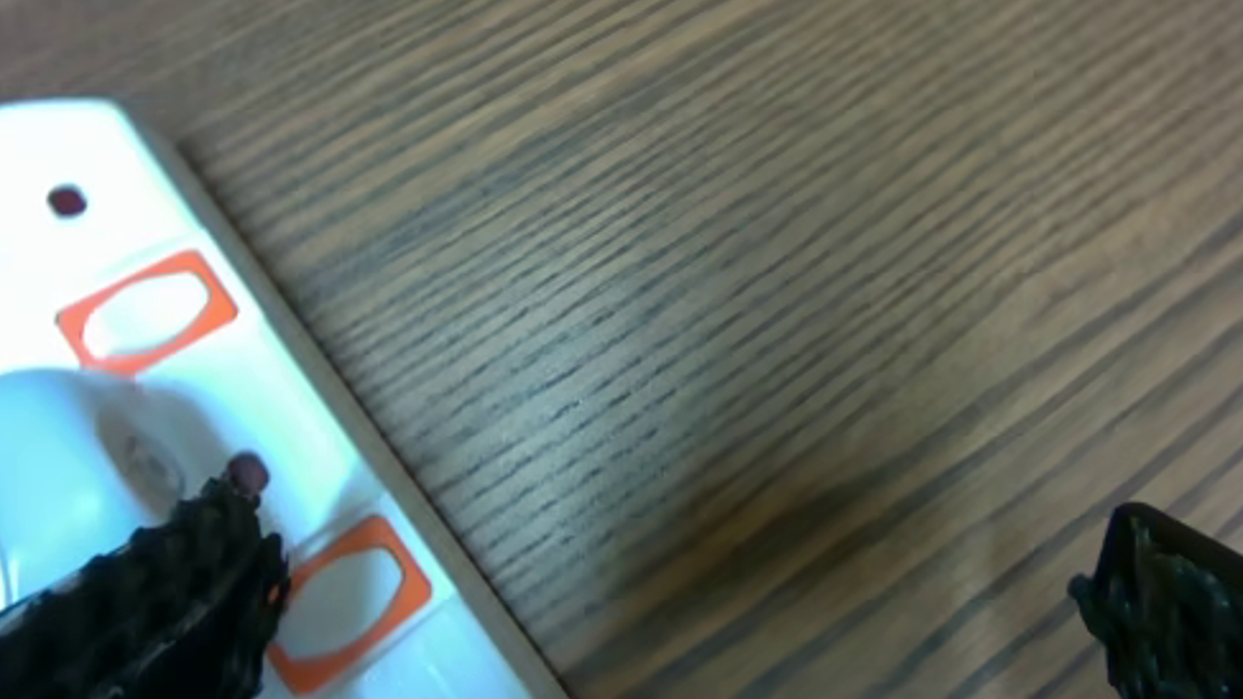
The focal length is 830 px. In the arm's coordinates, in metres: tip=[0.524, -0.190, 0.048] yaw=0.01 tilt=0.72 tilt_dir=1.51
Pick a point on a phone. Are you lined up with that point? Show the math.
Phone: pixel (75, 266)
Going straight down, the gripper lands at: (680, 521)
Error right in the image ≈ -0.097 m
Error up in the image ≈ 0.037 m
Image right, in the arm's axes = (cos(yaw), sin(yaw)) = (cos(0.01), sin(0.01)) = (1.000, 0.010)
Image up, in the arm's axes = (-sin(yaw), cos(yaw)) = (-0.010, 1.000)
Move = error right * image right + error up * image up = -0.097 * (1.000, 0.010) + 0.037 * (-0.010, 1.000) = (-0.097, 0.036) m
Target = tip + move = (0.524, -0.190) + (-0.097, 0.036) = (0.427, -0.154) m
Length of the move = sqrt((-0.097)^2 + 0.036^2) = 0.103 m
Lined up (within 0.02 m)? 0.103 >= 0.02, so no
